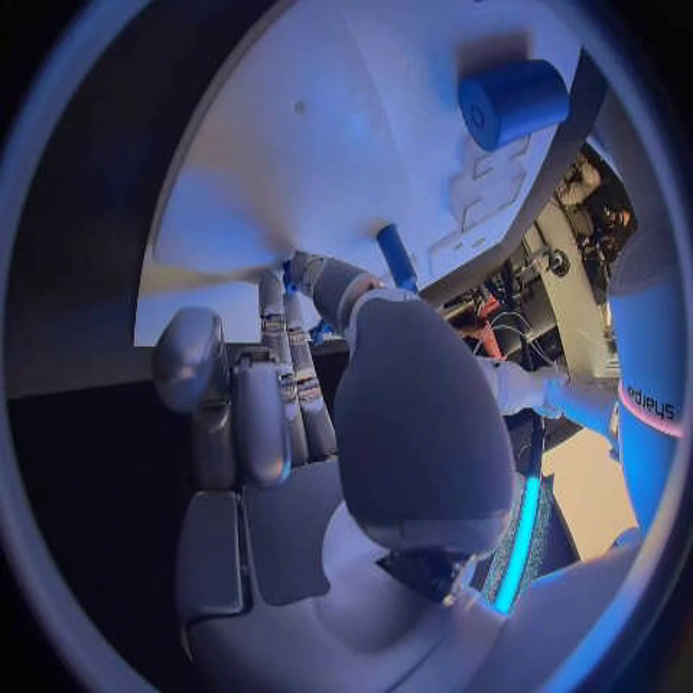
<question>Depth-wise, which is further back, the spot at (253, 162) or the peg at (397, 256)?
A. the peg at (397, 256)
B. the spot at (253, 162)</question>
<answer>A</answer>
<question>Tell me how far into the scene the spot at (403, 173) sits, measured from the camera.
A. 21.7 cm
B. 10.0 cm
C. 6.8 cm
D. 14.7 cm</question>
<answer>B</answer>
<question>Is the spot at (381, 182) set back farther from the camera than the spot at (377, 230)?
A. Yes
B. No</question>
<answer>B</answer>
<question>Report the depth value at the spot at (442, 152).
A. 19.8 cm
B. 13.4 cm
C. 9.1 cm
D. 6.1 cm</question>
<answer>C</answer>
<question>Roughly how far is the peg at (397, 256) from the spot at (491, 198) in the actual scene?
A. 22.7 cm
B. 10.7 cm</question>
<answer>B</answer>
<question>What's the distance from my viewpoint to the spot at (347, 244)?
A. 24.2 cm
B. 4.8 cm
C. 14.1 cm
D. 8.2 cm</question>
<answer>C</answer>
